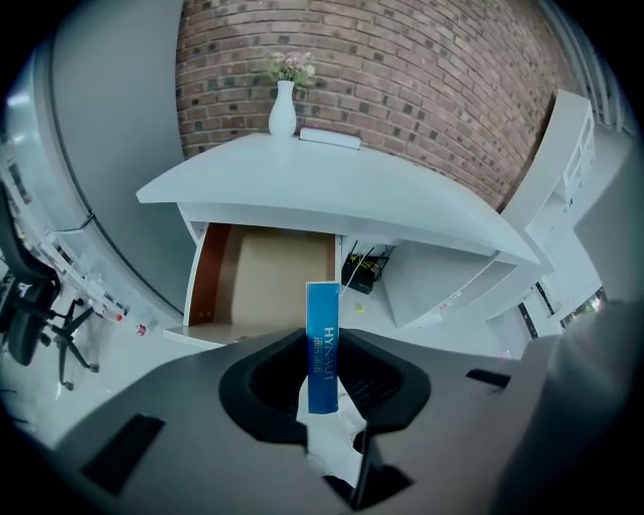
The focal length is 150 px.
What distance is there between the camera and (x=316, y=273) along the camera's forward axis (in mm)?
393

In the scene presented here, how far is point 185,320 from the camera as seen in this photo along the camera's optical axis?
224 mm

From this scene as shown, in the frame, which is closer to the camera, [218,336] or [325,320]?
[325,320]

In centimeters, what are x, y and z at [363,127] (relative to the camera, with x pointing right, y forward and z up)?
(19.4, 56.6, 60.0)

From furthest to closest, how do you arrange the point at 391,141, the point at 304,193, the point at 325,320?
the point at 391,141 > the point at 304,193 > the point at 325,320

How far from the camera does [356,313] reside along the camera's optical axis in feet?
2.984

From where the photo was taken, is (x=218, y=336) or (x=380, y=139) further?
(x=380, y=139)

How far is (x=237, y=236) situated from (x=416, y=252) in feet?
2.839

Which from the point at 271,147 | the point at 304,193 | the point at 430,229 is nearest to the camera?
the point at 304,193

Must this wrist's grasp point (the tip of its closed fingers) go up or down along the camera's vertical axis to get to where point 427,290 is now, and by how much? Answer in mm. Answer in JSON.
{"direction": "down", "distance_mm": 117}

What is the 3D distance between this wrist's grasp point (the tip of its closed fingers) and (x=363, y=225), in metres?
0.183

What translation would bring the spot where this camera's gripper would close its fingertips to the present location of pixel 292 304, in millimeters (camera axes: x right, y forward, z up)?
(-81, 258, -66)

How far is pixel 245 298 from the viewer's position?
0.357 meters

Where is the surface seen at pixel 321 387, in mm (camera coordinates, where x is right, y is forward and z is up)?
(0, 86, -91)

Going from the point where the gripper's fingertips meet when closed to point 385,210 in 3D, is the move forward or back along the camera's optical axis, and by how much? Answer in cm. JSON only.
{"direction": "forward", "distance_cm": 11.2}

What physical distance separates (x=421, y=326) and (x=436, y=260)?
538 mm

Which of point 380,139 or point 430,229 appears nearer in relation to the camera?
point 430,229

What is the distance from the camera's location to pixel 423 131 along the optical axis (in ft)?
1.815

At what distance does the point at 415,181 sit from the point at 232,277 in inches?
23.40

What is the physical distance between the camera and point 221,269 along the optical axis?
36.7cm

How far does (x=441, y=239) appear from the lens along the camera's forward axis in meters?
0.264

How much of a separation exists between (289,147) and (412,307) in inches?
37.01

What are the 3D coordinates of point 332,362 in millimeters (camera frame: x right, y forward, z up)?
(7, 90, -71)

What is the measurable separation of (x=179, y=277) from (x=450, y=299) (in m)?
1.535

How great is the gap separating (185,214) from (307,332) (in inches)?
12.22

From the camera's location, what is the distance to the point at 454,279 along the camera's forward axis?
52.4cm

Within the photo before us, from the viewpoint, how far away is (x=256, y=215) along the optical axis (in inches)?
9.27
